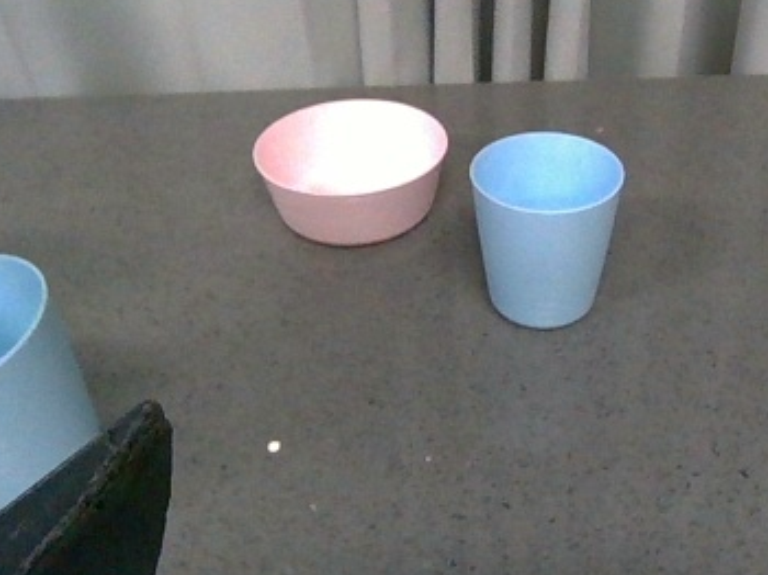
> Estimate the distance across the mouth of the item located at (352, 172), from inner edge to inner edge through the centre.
About 11 centimeters
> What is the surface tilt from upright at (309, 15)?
About 5 deg
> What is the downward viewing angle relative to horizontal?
About 37 deg
